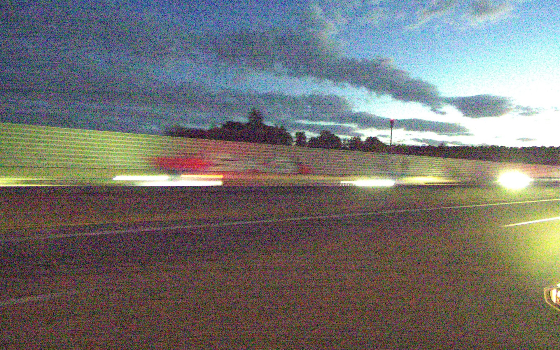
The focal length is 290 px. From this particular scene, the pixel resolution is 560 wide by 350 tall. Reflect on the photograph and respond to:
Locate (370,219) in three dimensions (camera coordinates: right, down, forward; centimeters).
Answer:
(291, 135, 943)

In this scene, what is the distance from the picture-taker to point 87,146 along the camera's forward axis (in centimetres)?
2353

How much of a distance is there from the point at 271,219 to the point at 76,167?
21677mm

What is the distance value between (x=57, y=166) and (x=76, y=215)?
64.5ft

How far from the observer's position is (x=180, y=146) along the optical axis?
27205 mm

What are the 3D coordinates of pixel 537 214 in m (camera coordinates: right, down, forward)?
(10.54, 1.48, 11.83)

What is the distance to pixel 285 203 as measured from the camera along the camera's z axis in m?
10.7

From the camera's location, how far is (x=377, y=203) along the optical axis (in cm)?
1308

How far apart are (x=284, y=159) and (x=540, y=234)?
87.0 feet

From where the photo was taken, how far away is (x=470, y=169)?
5461cm

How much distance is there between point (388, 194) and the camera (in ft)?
44.9

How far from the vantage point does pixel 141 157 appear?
25547 millimetres

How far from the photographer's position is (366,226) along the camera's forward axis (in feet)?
27.4

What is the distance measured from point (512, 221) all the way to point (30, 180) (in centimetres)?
2820

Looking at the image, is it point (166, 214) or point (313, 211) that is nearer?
point (166, 214)

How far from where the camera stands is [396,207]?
13284 mm

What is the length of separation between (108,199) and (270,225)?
14.8ft

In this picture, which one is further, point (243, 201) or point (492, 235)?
point (243, 201)

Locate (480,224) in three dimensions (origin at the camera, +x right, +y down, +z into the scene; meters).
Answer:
(6.24, 1.42, 9.04)

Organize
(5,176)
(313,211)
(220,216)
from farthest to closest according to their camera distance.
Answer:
(5,176) → (313,211) → (220,216)

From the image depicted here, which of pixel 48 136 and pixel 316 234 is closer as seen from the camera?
pixel 316 234

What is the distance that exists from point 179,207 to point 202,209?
27.8 inches

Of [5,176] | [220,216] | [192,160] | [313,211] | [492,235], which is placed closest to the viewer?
[492,235]
